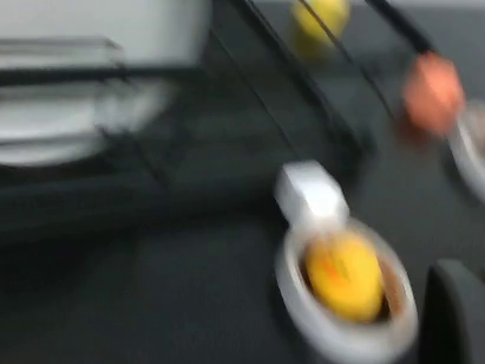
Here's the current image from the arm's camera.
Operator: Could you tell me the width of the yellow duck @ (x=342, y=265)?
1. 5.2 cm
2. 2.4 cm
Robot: 1
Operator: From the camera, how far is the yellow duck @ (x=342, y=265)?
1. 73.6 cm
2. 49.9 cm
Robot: 2
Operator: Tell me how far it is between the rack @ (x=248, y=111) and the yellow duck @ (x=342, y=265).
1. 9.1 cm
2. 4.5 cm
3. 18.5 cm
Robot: 3
